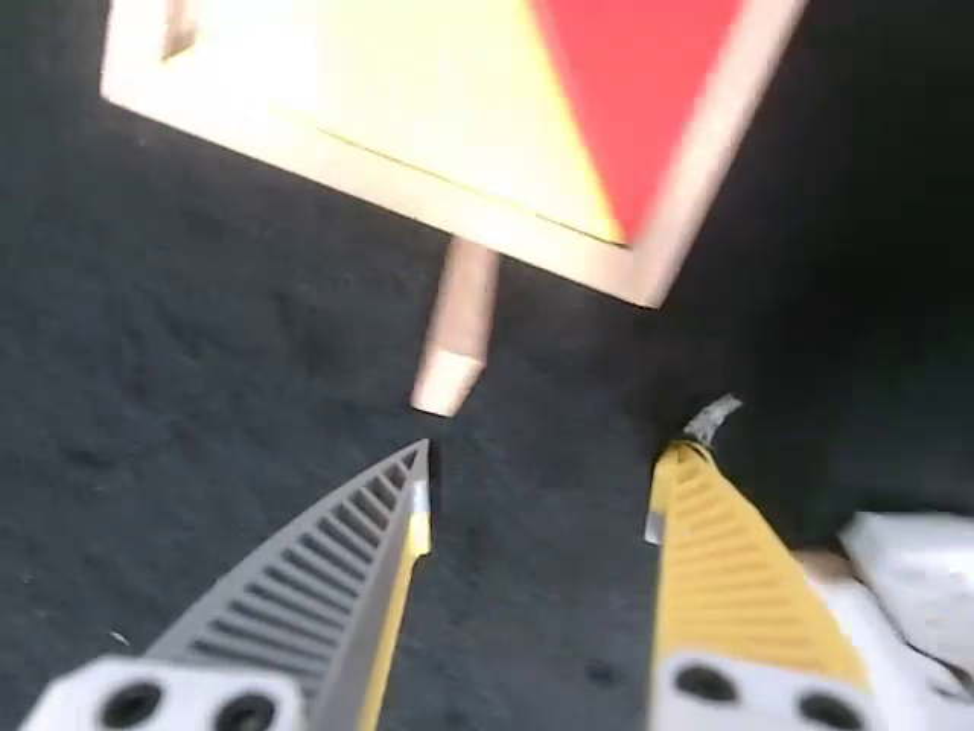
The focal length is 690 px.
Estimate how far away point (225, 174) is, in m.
0.15
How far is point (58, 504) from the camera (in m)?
0.19
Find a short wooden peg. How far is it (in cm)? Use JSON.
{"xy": [458, 326], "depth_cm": 14.7}
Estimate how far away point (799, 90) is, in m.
0.14
